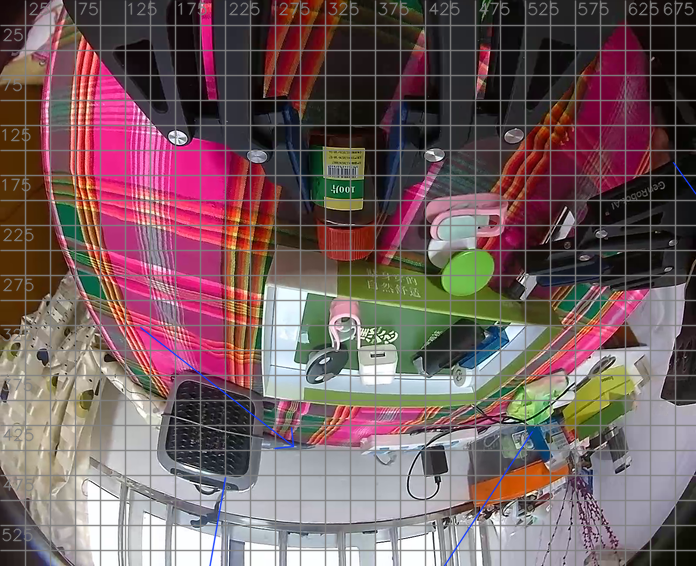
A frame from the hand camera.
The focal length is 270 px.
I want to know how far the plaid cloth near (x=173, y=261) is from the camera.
The camera is 16 centimeters from the plaid cloth near (x=173, y=261).

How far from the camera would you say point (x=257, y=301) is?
19 centimeters from the camera.

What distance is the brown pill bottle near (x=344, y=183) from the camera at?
It's roughly 9 centimeters from the lens.

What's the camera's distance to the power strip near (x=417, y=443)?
Maybe 43 centimeters.

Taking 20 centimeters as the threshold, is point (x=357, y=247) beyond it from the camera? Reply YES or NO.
NO

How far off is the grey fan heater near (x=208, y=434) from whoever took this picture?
I'd estimate 21 centimeters.

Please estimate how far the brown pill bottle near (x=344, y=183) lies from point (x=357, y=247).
The distance is about 3 centimeters.

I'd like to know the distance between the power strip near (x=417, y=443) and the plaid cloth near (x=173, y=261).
roughly 50 centimeters

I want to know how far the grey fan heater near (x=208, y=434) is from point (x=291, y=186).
Somewhere around 27 centimeters.

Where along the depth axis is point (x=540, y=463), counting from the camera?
The depth is 43 centimeters.

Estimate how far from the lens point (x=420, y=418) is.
Depth: 36 centimeters.

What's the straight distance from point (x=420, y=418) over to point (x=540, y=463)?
It's about 48 centimeters.

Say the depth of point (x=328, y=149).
Somewhere near 9 centimeters.

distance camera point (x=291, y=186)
Close to 10 centimeters.

